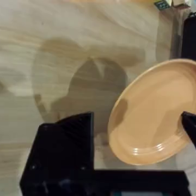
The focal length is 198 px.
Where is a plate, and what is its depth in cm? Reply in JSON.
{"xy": [161, 111], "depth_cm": 30.0}
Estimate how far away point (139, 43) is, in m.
0.454
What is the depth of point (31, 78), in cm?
29.6
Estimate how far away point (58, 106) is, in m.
0.330
